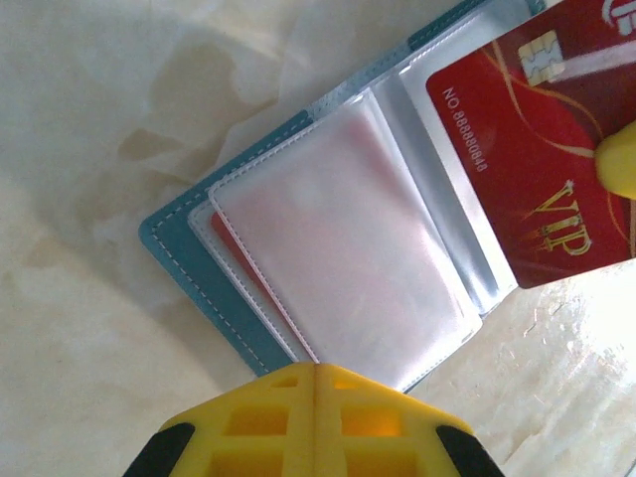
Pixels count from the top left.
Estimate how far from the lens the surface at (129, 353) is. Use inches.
4.4
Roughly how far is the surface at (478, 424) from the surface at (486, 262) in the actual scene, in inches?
2.9
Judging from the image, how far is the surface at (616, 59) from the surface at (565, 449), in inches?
7.2
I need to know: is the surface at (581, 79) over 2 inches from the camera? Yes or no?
yes
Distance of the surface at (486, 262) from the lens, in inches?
5.7
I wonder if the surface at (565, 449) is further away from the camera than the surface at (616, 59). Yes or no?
yes
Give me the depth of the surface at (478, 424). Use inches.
6.5
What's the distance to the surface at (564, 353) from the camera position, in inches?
7.1
